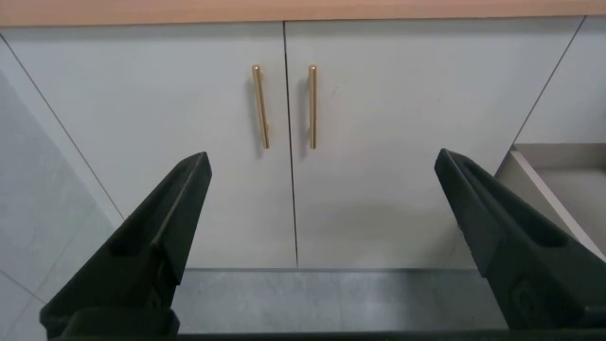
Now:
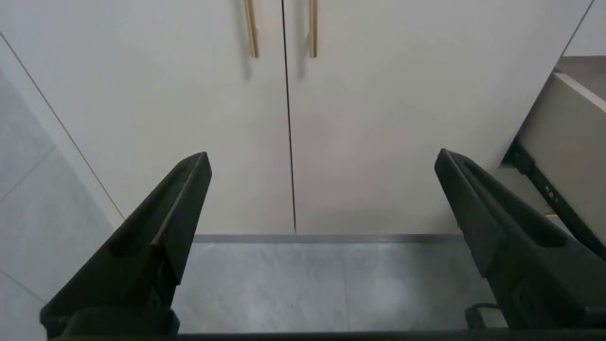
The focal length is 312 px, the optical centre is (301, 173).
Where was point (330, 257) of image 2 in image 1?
[328, 285]
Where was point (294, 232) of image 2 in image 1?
[294, 266]
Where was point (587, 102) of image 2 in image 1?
[535, 180]
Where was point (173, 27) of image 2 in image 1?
[200, 124]
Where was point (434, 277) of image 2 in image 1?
[419, 303]
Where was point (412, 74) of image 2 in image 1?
[394, 154]
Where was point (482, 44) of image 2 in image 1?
[450, 134]
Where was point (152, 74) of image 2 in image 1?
[181, 154]
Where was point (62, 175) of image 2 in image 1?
[99, 226]
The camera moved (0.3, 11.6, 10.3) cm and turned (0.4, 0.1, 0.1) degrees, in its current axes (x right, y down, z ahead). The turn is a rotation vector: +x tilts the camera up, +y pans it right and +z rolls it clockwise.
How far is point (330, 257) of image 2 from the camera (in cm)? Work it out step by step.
Same point in image 1: (328, 285)
Lens distortion: small
With the camera's turn undone = (328, 285) rotated by (-0.4, -0.1, -0.1) degrees = (328, 287)
Shift in y = 287 - 257 = 30 px
Pixels from centre = 287 - 173 = 114 px
Depth = (focal length * move down - pixels from centre * move ahead) / shift = (312 * 11.6 - 114 * 10.3) / 30 = (3619.2 - 1174.2) / 30 = 2445 / 30 = 81.5 cm
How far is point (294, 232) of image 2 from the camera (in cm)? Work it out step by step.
Same point in image 1: (294, 266)
Lens distortion: small
With the camera's turn undone = (294, 266) rotated by (-0.4, -0.1, -0.1) degrees = (294, 268)
Shift in y = 268 - 232 = 36 px
Pixels from centre = 268 - 173 = 95 px
Depth = (focal length * move down - pixels from centre * move ahead) / shift = (312 * 11.6 - 95 * 10.3) / 36 = (3619.2 - 978.5) / 36 = 2640.7 / 36 = 73.4 cm
